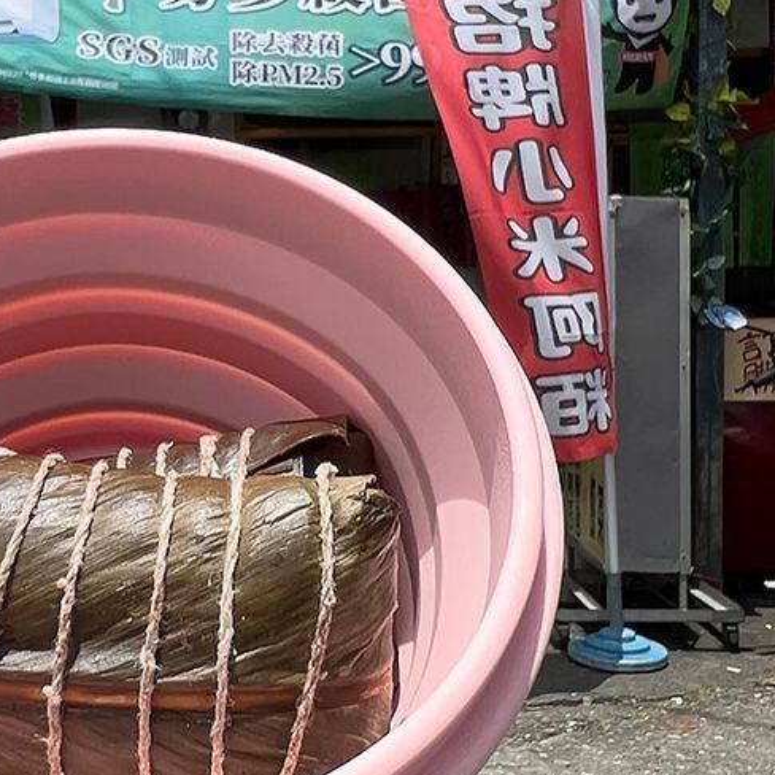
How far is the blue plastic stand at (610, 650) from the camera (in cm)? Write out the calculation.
Edges: (565, 651), (667, 648)
Actual span ~ 37.0 cm
Apparent span = sqrt((667 - 565)**2 + (651 - 648)**2) = 102 px
Focal length ~ 1410 px
Depth = focal length * actual span / apparent span = 1410 * 37.0 / 102 = 511.5 cm
